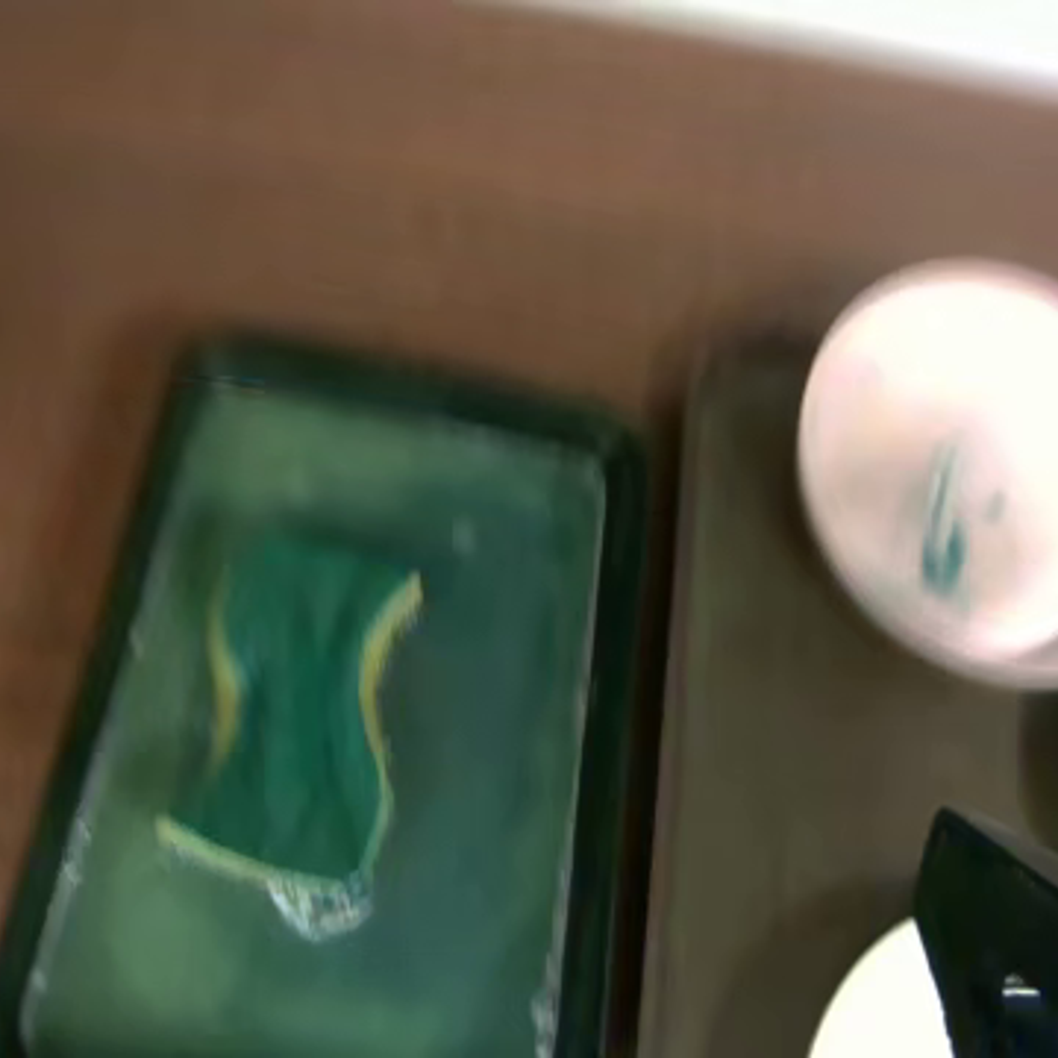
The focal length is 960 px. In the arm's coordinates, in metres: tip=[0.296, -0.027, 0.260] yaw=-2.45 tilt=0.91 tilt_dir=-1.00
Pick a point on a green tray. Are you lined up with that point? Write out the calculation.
Green tray: at (148, 589)
Spot straight below the gripper: (331, 948)
Error right in the image ≈ -0.078 m
Error up in the image ≈ 0.125 m
Image right, in the arm's axes = (cos(yaw), sin(yaw)) = (cos(-2.45), sin(-2.45)) = (-0.770, -0.638)
Image up, in the arm's axes = (-sin(yaw), cos(yaw)) = (0.638, -0.770)
Move = error right × image right + error up × image up = -0.078 × (-0.770, -0.638) + 0.125 × (0.638, -0.770) = (0.140, -0.046) m
New position = tip + move = (0.296, -0.027) + (0.140, -0.046) = (0.436, -0.073) m
Length of the move = √(0.140² + (-0.046)²) = 0.147 m
Lined up (within 0.02 m)? 0.147 ≥ 0.02, so no
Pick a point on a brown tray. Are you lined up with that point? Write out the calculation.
Brown tray: at (718, 733)
Spot straight below the gripper: (331, 948)
Error right in the image ≈ 0.149 m
Error up in the image ≈ 0.082 m
Image right, in the arm's axes = (cos(yaw), sin(yaw)) = (cos(-2.45), sin(-2.45)) = (-0.770, -0.638)
Image up, in the arm's axes = (-sin(yaw), cos(yaw)) = (0.638, -0.770)
Move = error right × image right + error up × image up = 0.149 × (-0.770, -0.638) + 0.082 × (0.638, -0.770) = (-0.062, -0.158) m
New position = tip + move = (0.296, -0.027) + (-0.062, -0.158) = (0.234, -0.185) m
Length of the move = √((-0.062)² + (-0.158)²) = 0.170 m
Lined up (within 0.02 m)? 0.170 ≥ 0.02, so no
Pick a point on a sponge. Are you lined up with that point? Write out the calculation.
Sponge: at (298, 706)
Spot straight below the gripper: (331, 948)
Error right in the image ≈ -0.018 m
Error up in the image ≈ 0.076 m
Image right, in the arm's axes = (cos(yaw), sin(yaw)) = (cos(-2.45), sin(-2.45)) = (-0.770, -0.638)
Image up, in the arm's axes = (-sin(yaw), cos(yaw)) = (0.638, -0.770)
Move = error right × image right + error up × image up = -0.018 × (-0.770, -0.638) + 0.076 × (0.638, -0.770) = (0.062, -0.047) m
New position = tip + move = (0.296, -0.027) + (0.062, -0.047) = (0.358, -0.074) m
Length of the move = √(0.062² + (-0.047)²) = 0.078 m
Lined up (within 0.02 m)? 0.078 ≥ 0.02, so no
